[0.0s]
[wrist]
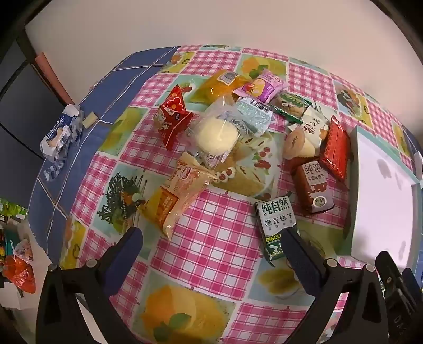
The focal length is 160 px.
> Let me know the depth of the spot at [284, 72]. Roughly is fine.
28 cm
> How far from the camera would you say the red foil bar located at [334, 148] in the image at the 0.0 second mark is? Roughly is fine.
19 cm
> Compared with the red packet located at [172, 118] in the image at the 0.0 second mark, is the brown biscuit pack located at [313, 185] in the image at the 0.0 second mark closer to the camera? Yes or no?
yes
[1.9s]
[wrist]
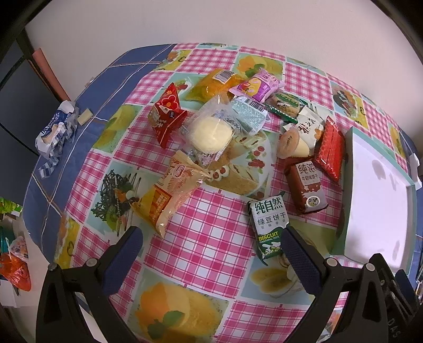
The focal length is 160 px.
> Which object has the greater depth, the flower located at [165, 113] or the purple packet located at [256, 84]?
the purple packet
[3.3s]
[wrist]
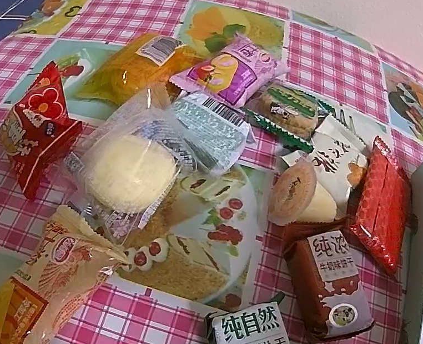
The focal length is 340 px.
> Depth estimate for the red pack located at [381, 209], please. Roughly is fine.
23 cm
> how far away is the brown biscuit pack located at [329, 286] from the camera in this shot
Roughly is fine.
18 cm
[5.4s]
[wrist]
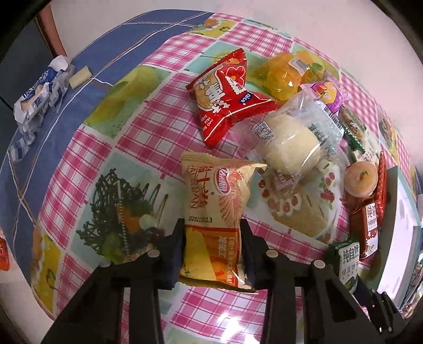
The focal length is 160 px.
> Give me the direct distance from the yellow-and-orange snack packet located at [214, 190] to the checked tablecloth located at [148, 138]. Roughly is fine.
7 cm
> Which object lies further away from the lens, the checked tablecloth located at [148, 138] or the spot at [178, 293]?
the checked tablecloth located at [148, 138]
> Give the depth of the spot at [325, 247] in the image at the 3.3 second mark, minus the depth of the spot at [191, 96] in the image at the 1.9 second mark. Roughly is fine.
-4 cm
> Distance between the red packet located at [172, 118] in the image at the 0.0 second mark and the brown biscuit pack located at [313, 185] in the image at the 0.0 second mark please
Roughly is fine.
20 cm
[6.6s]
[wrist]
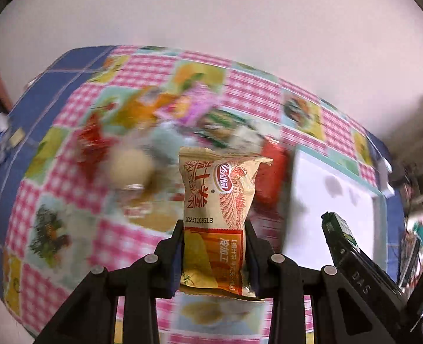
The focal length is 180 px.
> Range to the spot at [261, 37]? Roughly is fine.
31 cm
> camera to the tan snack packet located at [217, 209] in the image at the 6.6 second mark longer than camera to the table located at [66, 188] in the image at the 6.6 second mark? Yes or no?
no
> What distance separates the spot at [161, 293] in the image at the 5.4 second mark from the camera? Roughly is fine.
9 cm
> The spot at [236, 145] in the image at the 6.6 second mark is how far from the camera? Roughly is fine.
26 cm
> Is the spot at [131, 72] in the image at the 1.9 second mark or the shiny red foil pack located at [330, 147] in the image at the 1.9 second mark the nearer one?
the shiny red foil pack located at [330, 147] in the image at the 1.9 second mark
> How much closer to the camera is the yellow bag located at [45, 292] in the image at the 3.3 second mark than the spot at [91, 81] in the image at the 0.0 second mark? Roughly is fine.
42 cm
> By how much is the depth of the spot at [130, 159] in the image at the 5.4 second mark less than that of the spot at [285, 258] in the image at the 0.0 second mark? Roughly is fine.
5 cm
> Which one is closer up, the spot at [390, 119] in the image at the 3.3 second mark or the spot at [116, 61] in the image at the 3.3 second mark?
the spot at [116, 61] in the image at the 3.3 second mark
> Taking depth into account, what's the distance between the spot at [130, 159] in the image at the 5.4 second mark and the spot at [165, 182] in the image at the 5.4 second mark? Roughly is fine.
4 cm
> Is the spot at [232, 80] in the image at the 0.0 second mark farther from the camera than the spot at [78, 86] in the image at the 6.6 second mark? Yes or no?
no
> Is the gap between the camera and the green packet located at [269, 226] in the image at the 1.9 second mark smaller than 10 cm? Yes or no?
no
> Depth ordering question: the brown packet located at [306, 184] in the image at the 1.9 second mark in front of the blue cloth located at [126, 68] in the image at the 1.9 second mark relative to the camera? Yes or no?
yes
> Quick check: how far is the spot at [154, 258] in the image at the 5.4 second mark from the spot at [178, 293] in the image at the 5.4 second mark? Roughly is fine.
4 cm
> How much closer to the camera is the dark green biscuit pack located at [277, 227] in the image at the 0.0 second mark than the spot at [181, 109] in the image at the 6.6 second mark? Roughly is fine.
10 cm
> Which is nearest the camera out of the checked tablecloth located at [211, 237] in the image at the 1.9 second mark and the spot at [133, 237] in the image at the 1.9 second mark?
the spot at [133, 237] in the image at the 1.9 second mark
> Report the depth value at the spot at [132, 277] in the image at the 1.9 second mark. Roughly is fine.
16 cm
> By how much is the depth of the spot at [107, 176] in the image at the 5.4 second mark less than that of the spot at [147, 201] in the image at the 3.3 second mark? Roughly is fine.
9 cm
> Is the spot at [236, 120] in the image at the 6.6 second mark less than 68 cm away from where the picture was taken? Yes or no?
yes
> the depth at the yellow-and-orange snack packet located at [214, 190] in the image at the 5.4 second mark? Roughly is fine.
9 cm
